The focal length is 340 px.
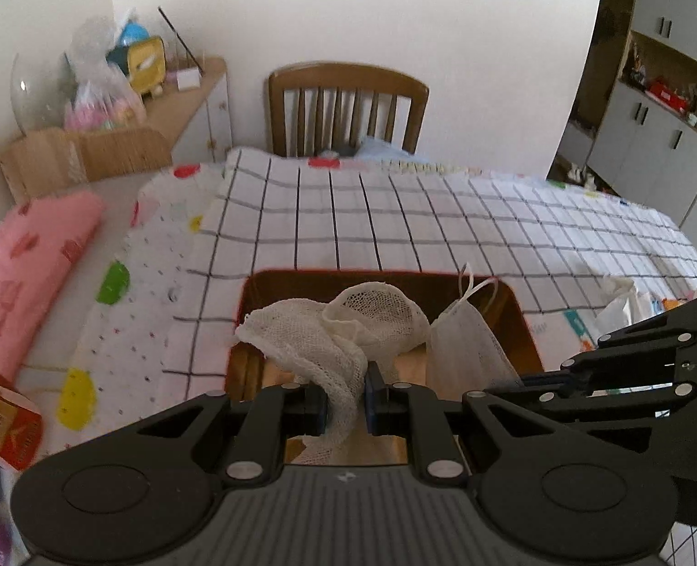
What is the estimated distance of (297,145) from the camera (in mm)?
1015

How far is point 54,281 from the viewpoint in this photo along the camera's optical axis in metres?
0.250

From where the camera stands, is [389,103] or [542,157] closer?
[389,103]

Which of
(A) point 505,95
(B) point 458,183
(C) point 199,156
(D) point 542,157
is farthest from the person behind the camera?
(D) point 542,157

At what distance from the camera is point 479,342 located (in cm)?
16.7

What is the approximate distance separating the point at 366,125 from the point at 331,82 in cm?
18.0

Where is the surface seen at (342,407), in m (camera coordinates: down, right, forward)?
(0.046, -0.002, 0.122)

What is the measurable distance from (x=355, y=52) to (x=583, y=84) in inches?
103.76

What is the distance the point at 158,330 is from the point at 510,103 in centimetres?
128.4

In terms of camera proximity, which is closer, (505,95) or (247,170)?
(247,170)

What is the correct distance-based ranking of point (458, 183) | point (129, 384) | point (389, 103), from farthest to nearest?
point (389, 103), point (458, 183), point (129, 384)

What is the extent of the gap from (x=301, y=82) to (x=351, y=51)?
19.2 centimetres

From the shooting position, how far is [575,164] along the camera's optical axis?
7.304ft

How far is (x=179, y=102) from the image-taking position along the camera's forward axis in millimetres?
562

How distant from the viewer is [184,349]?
0.769 feet

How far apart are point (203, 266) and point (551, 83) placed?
134.5 centimetres

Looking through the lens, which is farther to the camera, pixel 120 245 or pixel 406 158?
pixel 406 158

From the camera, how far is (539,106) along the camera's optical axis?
3.388ft

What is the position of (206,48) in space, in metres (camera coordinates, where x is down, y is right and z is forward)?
(-0.691, -0.414, 0.766)

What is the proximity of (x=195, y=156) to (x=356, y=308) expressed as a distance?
1.810ft

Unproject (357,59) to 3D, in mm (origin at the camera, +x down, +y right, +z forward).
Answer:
(-678, 30, 879)

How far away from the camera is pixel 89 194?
309 millimetres

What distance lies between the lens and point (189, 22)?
0.689m
